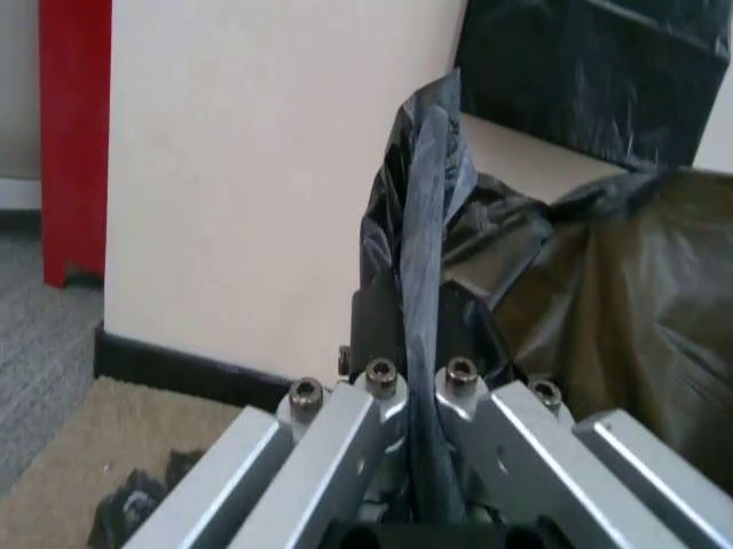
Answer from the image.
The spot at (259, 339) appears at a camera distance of 22 inches.
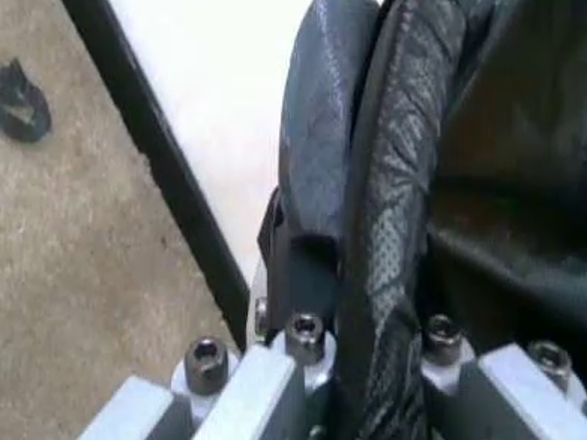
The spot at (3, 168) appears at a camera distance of 18 inches.
